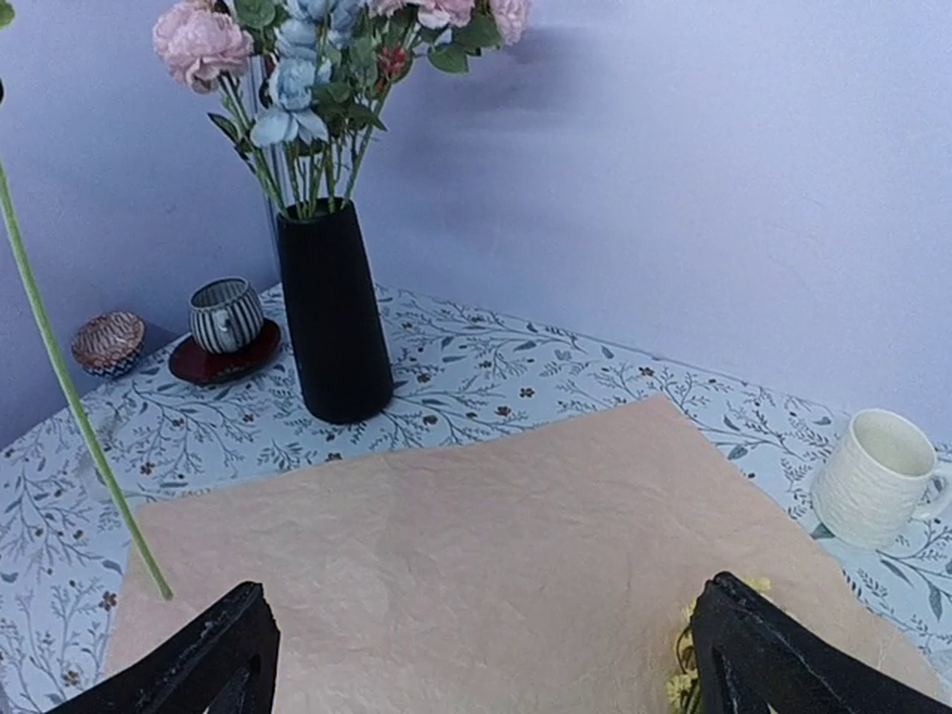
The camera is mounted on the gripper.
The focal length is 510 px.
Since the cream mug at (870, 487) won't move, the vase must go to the right in the image to meet it.
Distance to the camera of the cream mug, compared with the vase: closer.
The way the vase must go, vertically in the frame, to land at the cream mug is down.
